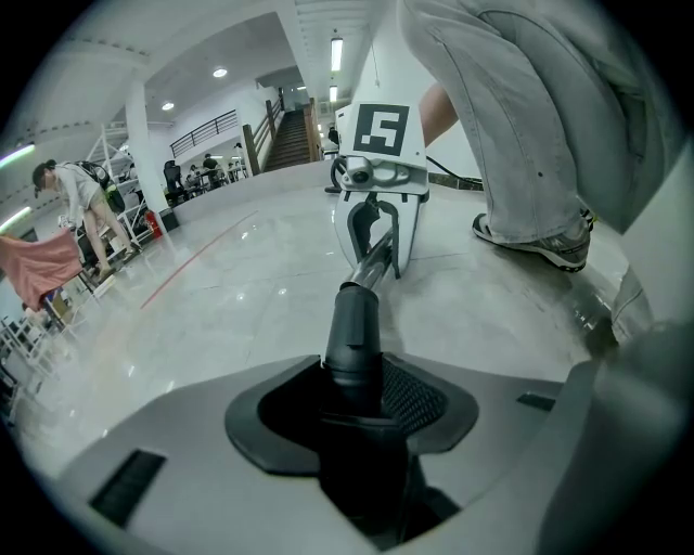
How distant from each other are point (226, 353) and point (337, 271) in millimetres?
208

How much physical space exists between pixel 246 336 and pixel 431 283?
0.886ft

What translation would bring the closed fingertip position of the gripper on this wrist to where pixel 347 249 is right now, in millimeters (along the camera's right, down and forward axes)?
(-9, -87, 100)

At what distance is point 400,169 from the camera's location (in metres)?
0.157

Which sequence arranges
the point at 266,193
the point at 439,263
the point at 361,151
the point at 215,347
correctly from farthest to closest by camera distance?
the point at 266,193
the point at 439,263
the point at 215,347
the point at 361,151

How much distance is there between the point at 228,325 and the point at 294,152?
4641 mm

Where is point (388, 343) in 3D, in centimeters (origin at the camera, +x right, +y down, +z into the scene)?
(4.3, 7.2, 16.3)

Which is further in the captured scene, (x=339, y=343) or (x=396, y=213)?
(x=396, y=213)

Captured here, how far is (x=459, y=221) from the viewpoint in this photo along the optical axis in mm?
435

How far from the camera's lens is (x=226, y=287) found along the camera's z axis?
0.280m

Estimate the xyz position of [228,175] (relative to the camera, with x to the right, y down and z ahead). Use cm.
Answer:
(-293.8, -247.8, 309.5)

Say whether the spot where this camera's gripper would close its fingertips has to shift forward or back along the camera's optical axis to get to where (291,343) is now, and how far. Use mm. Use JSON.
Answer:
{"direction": "forward", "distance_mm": 66}

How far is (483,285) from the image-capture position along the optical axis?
0.688 feet

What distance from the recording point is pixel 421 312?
7.51 inches

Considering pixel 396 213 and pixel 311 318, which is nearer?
pixel 396 213

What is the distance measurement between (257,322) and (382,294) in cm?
17.9

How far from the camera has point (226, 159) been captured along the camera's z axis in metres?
3.457

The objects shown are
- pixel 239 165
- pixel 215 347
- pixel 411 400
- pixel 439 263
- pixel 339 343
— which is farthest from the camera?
pixel 239 165

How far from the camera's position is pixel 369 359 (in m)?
0.095

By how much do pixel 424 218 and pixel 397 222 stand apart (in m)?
0.365

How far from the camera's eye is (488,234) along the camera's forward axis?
1.005 ft

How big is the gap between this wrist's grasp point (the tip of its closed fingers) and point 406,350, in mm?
71

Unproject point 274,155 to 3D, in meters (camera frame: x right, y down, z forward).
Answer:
(-1.875, -3.093, 3.425)

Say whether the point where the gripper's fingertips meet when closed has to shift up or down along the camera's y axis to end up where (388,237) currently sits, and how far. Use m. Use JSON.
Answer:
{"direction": "up", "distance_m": 0.105}

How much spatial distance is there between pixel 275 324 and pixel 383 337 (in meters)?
0.137

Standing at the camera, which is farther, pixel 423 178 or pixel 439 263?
pixel 439 263

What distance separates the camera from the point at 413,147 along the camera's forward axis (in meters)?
0.128
